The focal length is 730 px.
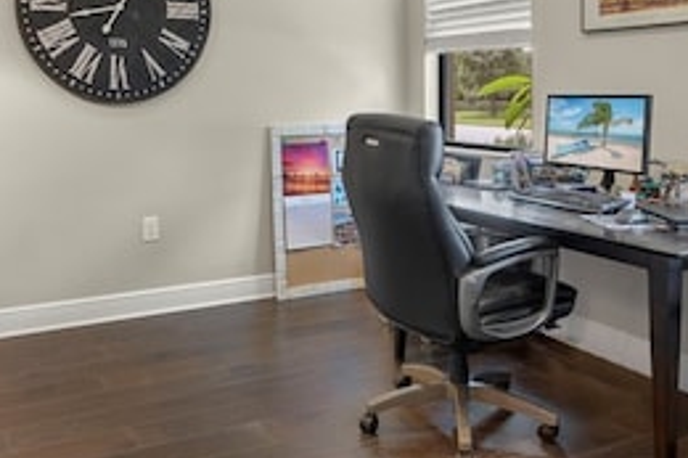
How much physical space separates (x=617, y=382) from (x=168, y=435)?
1.71 m

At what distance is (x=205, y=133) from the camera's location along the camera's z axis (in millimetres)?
3765

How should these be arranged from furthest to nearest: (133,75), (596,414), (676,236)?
(133,75) → (596,414) → (676,236)

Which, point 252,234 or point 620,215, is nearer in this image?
point 620,215

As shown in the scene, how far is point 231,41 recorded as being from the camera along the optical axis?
12.3 ft

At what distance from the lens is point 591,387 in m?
2.97

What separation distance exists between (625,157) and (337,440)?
1485 millimetres

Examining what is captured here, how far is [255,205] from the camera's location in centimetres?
397

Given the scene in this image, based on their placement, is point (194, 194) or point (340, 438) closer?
point (340, 438)

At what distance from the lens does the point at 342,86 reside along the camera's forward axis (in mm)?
4131

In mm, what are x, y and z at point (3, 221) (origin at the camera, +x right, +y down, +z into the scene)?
(-1581, -52, 3368)

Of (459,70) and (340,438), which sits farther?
(459,70)

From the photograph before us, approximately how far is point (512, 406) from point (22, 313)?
2243mm

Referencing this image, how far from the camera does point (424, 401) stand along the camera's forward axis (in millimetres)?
2771

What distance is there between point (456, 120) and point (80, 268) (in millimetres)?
2165

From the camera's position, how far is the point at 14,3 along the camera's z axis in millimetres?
3193

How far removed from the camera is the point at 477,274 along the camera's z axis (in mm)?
2261

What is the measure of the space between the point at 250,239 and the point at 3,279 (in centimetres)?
122

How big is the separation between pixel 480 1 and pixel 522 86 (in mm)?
518

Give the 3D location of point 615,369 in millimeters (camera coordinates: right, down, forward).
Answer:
(1089, 535, 3147)

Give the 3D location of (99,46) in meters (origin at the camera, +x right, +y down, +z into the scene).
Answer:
(-1.19, -0.89, 3.40)

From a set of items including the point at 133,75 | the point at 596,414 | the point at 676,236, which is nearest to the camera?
the point at 676,236

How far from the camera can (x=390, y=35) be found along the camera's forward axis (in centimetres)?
424
